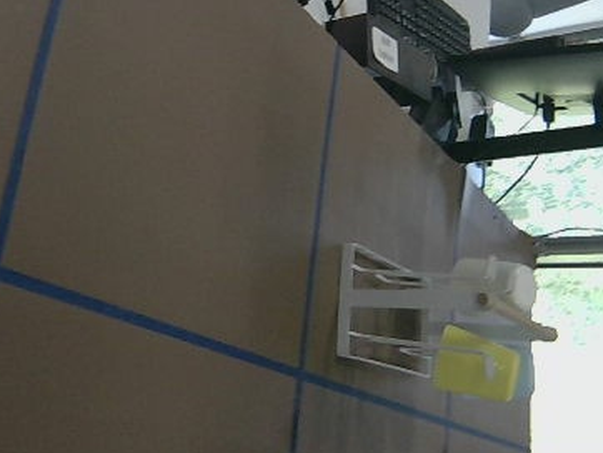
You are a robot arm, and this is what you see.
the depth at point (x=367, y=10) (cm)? 124.0 centimetres
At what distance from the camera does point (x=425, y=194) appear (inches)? 44.3 inches
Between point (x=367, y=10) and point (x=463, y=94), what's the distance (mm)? 418 millimetres
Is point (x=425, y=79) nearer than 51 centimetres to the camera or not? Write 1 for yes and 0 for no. 0
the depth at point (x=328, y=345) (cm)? 87.0 centimetres
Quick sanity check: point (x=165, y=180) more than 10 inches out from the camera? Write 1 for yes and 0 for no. 1
